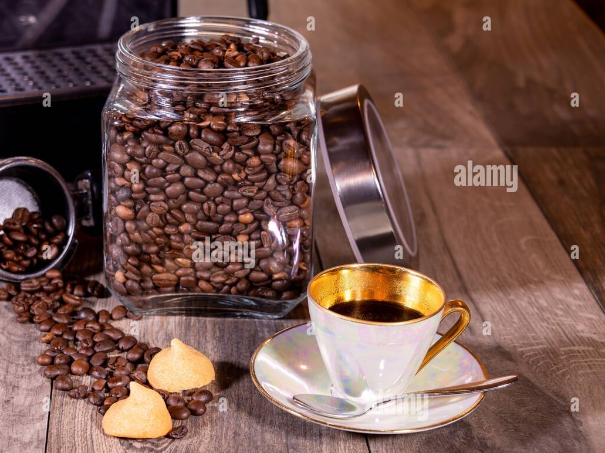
[request] how far apart the glass jar at pixel (210, 174) and the saucer at pixel (394, 417)
1: 61 millimeters
2: 166 millimeters
3: 101 millimeters
4: 37 millimeters
[reply] 2
[request] Compute the depth of the saucer at pixel (394, 417) in camera coordinates.
1: 1026 millimeters
2: 638 millimeters
3: 247 millimeters
4: 397 millimeters
[reply] 2
[request] What's the camera depth reading for the metal spoon at pixel (361, 409)?
1: 254 millimeters
2: 405 millimeters
3: 160 millimeters
4: 644 millimeters
[reply] 4
